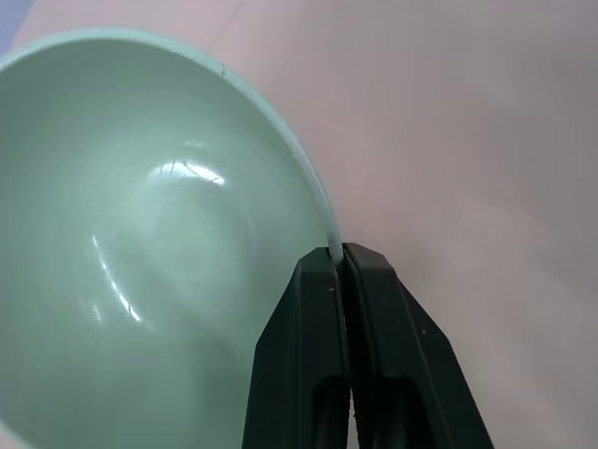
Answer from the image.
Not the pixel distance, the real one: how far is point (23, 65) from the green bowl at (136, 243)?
Around 0.075 m.
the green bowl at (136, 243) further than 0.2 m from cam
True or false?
False.
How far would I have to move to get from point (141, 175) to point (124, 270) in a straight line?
Around 0.039 m.
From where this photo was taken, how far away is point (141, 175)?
Around 0.136 m.
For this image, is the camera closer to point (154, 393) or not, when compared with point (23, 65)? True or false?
False.
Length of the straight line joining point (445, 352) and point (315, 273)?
Around 0.027 m.
